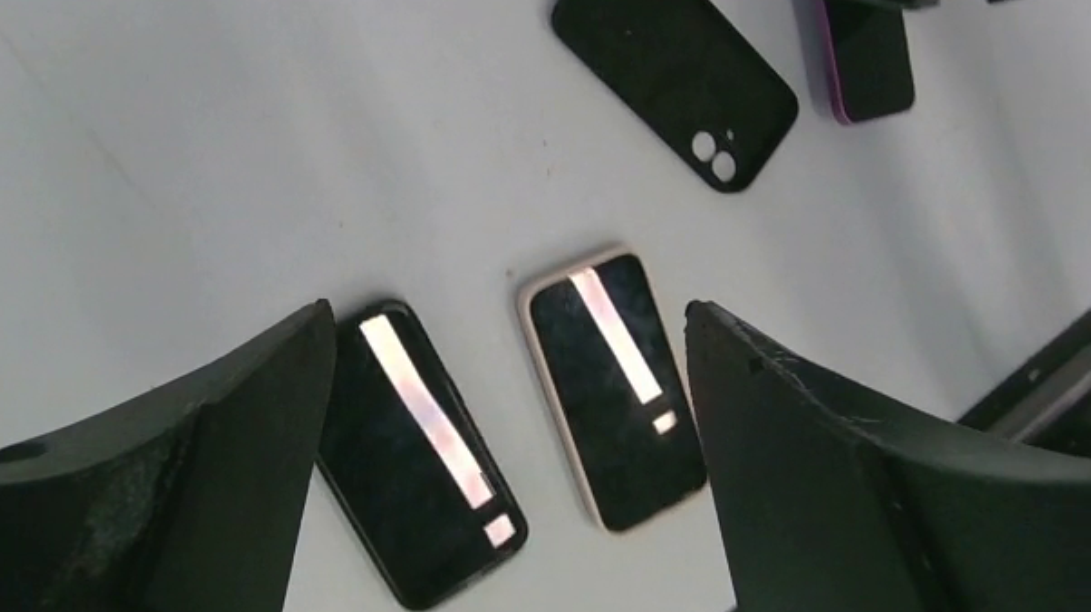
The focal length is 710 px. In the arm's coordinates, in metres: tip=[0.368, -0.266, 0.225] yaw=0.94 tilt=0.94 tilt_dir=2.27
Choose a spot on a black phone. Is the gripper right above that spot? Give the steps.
Black phone: at (633, 17)
Where the gripper would land: (383, 282)
Gap right in the image ~ 0.133 m
Gap up in the image ~ 0.142 m
Image right, in the arm's axes = (cos(yaw), sin(yaw)) = (cos(0.94), sin(0.94)) = (0.590, 0.808)
Image up, in the arm's axes = (-sin(yaw), cos(yaw)) = (-0.808, 0.590)
Move = gap right * image right + gap up * image up = 0.133 * (0.590, 0.808) + 0.142 * (-0.808, 0.590) = (-0.036, 0.191) m
New position = tip + move = (0.368, -0.266) + (-0.036, 0.191) = (0.332, -0.075) m
Length of the move = sqrt((-0.036)**2 + 0.191**2) = 0.194 m
Lined up (within 0.02 m)? 0.194 >= 0.02, so no
